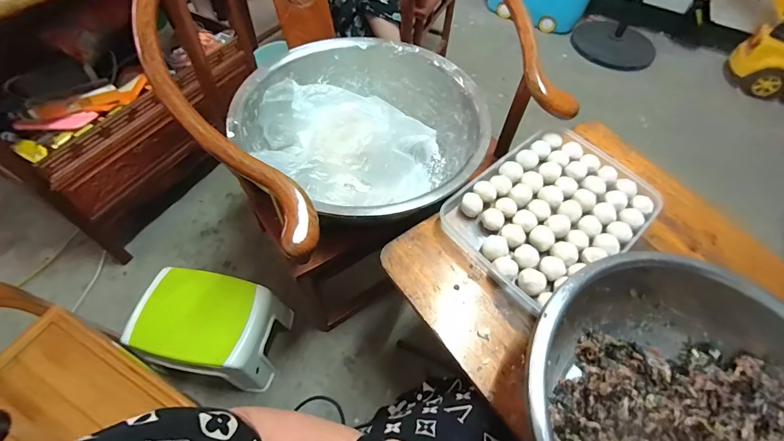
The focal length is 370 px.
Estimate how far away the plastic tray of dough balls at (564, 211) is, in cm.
64.0
